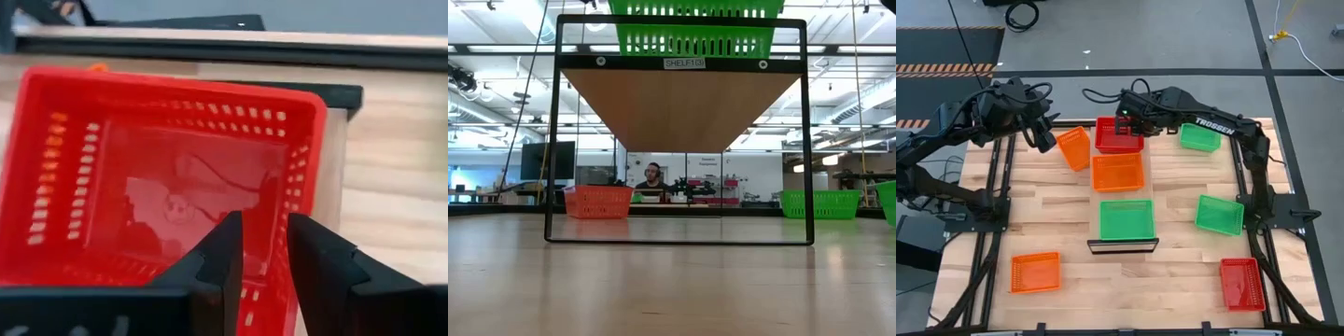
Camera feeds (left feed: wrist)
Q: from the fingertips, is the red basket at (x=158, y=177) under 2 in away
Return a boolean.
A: false
